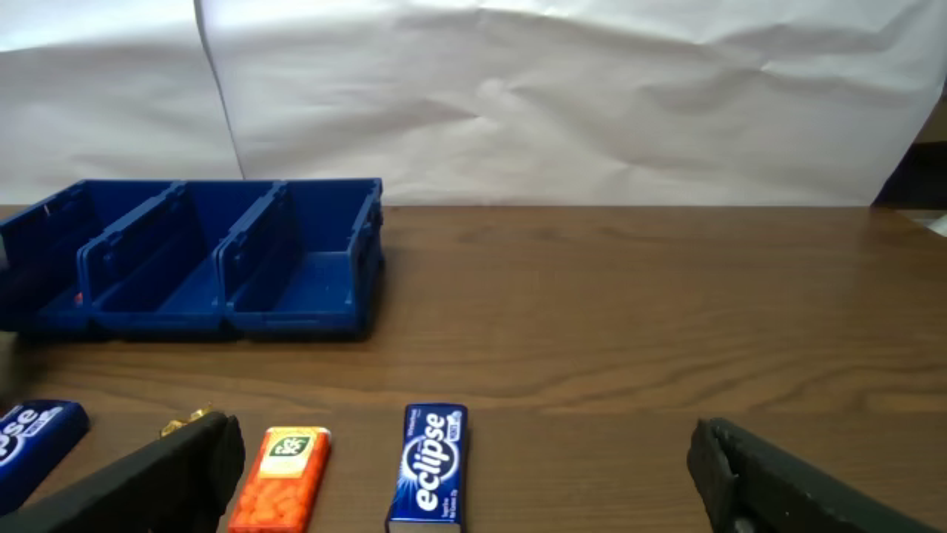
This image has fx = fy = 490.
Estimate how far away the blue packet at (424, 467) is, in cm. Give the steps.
True size ≈ 3.4 cm
Edges: (400, 467), (464, 469)
Size in the image = √((464 - 400)² + (469 - 467)²) = 64 px
Depth = focal length × true size / size in the image = 490 × 3.4 / 64 = 26.0 cm
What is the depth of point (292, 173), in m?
0.596
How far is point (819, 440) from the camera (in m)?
0.302
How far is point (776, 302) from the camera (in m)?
0.433
